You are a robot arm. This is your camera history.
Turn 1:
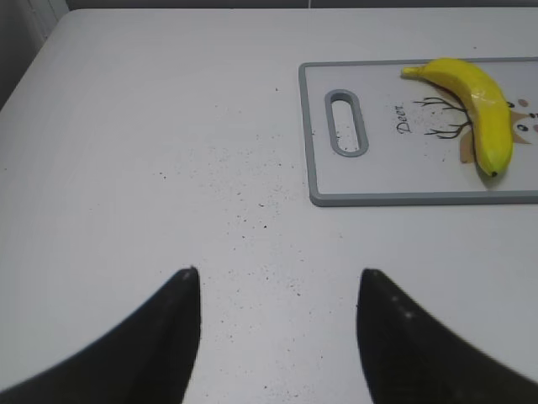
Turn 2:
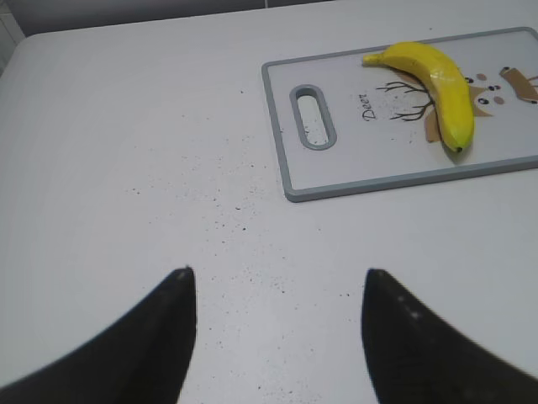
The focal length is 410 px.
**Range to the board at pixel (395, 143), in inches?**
17.2 inches

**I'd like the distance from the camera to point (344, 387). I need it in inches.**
11.9 inches

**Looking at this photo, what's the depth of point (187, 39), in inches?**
23.5 inches

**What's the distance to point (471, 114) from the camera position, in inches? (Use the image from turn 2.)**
16.4 inches

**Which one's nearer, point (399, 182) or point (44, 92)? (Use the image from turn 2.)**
point (399, 182)

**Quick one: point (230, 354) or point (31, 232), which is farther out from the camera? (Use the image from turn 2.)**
point (31, 232)

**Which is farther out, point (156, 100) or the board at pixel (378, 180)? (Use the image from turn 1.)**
point (156, 100)

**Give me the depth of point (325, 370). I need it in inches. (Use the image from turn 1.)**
12.3 inches

